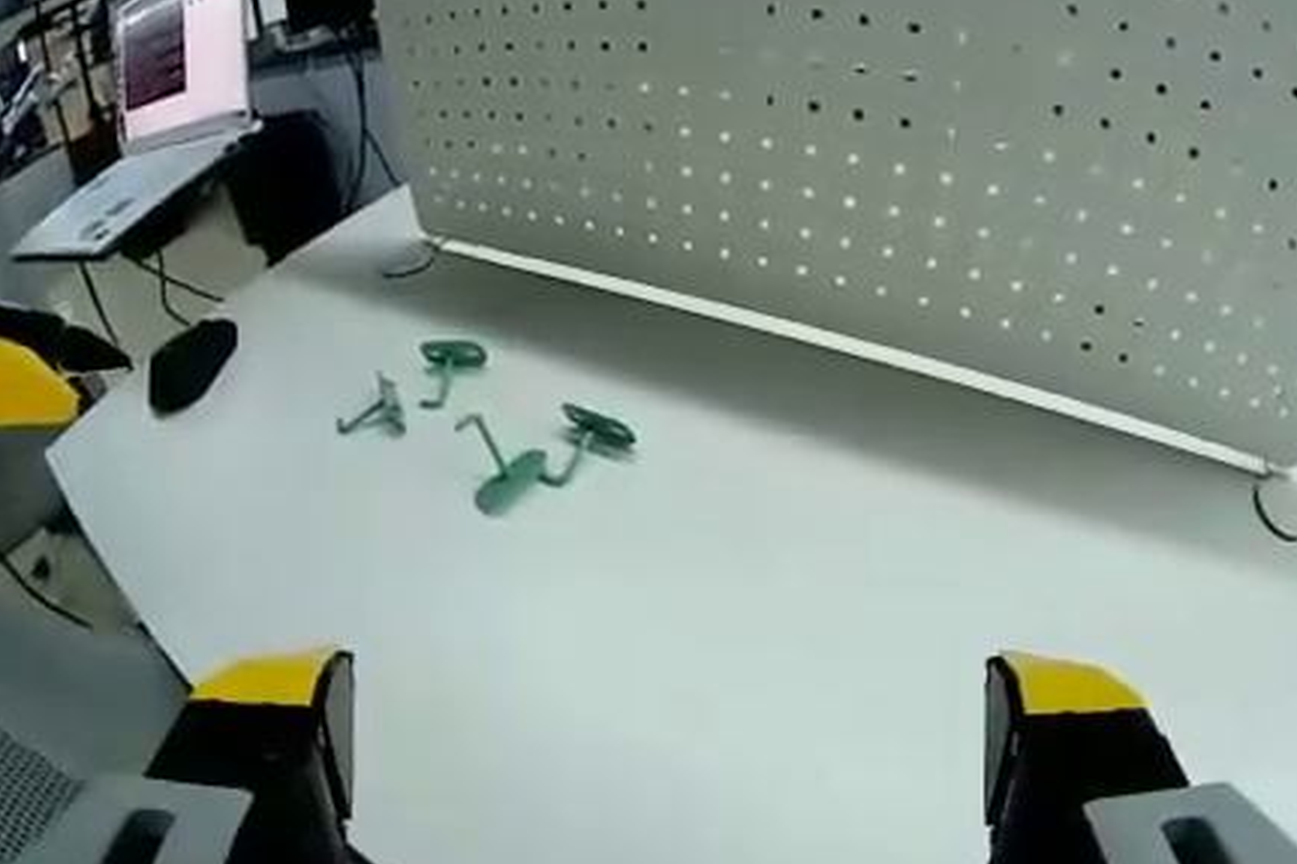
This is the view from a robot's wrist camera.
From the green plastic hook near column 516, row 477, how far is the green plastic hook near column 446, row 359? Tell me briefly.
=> Close to 11.7 cm.
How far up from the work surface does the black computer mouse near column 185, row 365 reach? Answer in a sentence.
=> I'd say 2.7 cm.
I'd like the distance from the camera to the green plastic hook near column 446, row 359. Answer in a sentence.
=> The camera is 39.6 cm from the green plastic hook near column 446, row 359.
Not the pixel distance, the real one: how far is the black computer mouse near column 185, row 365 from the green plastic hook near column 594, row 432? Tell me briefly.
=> Roughly 33.5 cm.
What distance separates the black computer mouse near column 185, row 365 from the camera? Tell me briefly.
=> 38.9 cm, roughly.
